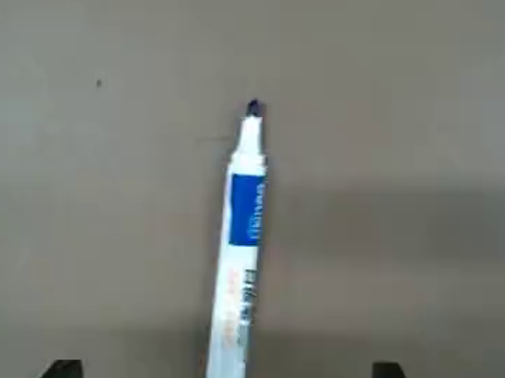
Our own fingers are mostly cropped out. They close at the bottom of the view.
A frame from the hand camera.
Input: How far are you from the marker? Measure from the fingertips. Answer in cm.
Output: 6.6 centimetres
